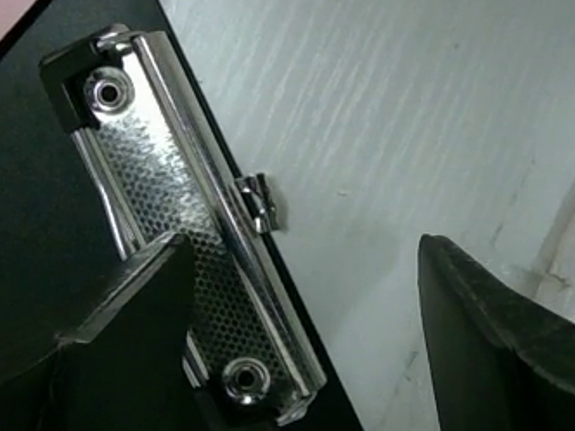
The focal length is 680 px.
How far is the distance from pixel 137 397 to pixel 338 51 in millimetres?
84

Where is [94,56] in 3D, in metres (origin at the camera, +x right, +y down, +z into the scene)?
(-0.041, -0.034, 0.146)

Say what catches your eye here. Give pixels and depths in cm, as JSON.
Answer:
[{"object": "metal clip", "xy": [156, 165], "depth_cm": 14.9}]

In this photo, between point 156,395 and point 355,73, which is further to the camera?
point 355,73

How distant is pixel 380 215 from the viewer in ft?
0.508

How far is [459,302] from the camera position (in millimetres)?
102

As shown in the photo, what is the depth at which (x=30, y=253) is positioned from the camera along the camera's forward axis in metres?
0.158

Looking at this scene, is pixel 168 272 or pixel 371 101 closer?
pixel 168 272

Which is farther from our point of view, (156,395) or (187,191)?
(187,191)

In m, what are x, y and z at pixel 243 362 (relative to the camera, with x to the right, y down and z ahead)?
(-0.010, 0.033, 0.155)

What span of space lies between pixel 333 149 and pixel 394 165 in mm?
14

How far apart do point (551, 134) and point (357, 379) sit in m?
0.072

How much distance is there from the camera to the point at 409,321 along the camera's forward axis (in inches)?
6.21

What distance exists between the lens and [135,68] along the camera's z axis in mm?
146

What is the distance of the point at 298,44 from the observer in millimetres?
151

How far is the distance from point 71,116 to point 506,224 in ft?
0.328

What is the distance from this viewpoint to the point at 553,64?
15.0 cm

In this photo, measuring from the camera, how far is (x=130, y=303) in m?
0.106
